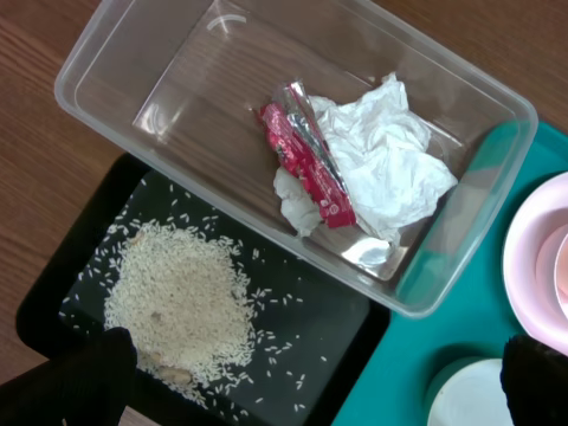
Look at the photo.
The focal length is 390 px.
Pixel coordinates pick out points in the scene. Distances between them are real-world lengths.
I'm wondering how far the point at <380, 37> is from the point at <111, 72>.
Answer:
21.6 centimetres
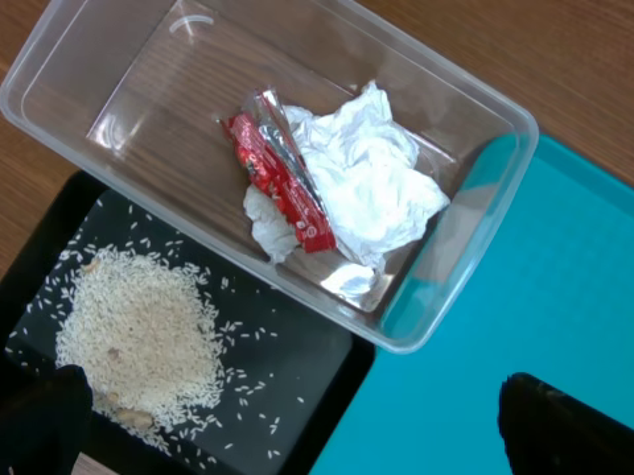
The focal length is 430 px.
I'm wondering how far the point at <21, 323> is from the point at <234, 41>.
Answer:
30.0 centimetres
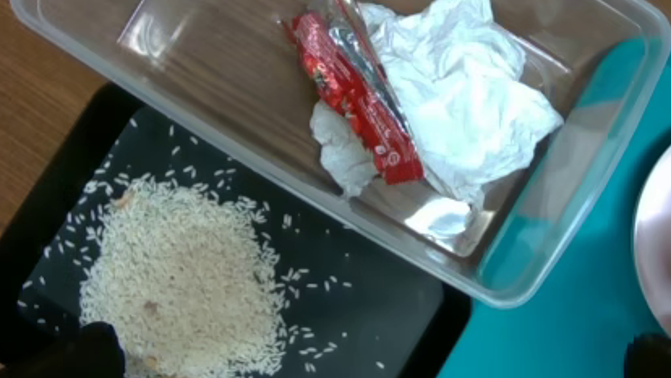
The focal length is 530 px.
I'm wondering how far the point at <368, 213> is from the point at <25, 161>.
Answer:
23.7 centimetres
